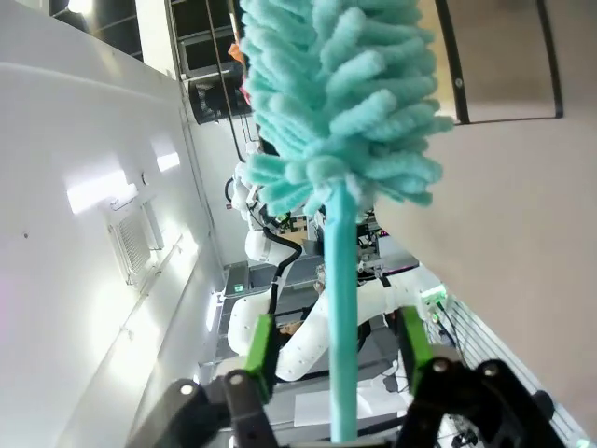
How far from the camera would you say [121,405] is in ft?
6.49

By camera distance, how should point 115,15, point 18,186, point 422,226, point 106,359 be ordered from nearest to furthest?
point 422,226, point 18,186, point 106,359, point 115,15

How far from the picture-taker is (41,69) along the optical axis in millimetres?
1757

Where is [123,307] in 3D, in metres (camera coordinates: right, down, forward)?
(-1.348, 0.603, 2.470)

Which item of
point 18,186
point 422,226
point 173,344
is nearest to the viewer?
point 422,226

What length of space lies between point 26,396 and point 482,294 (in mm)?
1936

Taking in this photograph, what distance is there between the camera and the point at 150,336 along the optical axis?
2774mm

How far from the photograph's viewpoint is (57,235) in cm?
183.5

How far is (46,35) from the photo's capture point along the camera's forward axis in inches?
68.87

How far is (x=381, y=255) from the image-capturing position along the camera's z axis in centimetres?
243.6

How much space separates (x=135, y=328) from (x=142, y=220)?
3.808ft

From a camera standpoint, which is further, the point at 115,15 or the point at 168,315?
the point at 115,15

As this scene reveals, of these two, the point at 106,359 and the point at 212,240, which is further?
the point at 212,240

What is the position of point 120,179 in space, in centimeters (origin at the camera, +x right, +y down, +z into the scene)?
(-161.1, -50.4, 291.9)

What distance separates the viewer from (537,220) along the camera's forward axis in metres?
0.37

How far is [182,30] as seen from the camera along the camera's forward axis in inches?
194.95

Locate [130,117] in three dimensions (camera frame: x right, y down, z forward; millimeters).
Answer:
(-1782, -1284, 3332)

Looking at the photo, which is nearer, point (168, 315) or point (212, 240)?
point (168, 315)

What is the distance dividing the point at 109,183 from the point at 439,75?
9.841 ft

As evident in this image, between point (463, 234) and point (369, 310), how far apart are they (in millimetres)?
438

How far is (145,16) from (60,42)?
3352mm

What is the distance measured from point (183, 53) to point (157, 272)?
13.001ft

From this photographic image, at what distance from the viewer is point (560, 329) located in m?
0.34
